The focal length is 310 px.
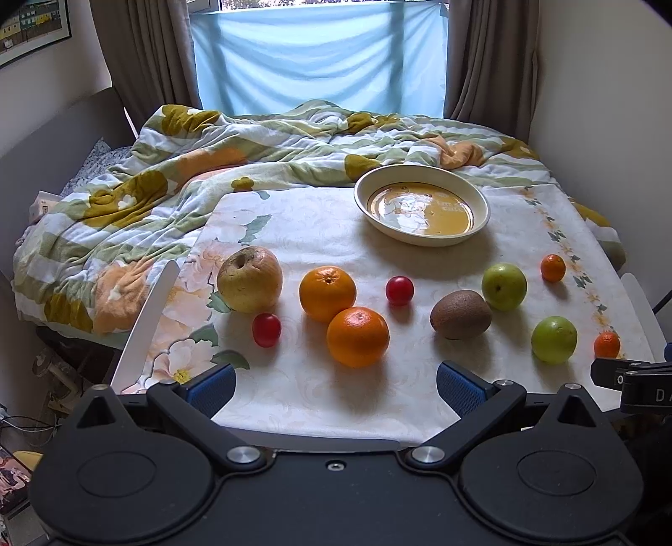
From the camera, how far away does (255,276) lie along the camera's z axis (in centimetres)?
30.0

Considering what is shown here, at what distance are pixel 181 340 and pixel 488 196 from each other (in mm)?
538

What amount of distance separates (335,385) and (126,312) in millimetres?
607

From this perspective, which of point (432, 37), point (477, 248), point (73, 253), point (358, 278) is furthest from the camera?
point (432, 37)

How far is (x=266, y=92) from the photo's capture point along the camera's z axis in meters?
1.383

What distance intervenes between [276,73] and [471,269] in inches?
60.09

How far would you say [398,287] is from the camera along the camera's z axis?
1.066 feet

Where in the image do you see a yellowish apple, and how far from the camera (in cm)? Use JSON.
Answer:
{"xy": [249, 284], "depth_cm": 29.9}

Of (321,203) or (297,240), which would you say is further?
(321,203)

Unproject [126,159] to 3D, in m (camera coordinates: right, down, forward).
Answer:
(-0.790, -0.505, 0.908)

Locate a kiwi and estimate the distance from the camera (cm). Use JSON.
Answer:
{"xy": [460, 314], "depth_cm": 28.5}

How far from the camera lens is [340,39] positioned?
1169mm

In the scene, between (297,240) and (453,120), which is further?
(453,120)

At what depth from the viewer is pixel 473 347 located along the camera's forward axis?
0.298m

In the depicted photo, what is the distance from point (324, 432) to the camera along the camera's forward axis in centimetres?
24.6

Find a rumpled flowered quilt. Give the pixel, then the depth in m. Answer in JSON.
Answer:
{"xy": [209, 147], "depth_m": 0.895}

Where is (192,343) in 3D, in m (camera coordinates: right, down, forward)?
(-0.157, 0.055, 0.316)

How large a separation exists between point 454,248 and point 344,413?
0.854ft

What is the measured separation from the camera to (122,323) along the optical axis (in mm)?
629

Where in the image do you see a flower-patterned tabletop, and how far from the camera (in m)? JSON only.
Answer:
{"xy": [318, 234], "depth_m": 0.422}

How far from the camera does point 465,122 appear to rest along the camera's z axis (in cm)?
132.0

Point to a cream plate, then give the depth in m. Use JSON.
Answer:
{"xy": [482, 201], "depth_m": 0.416}
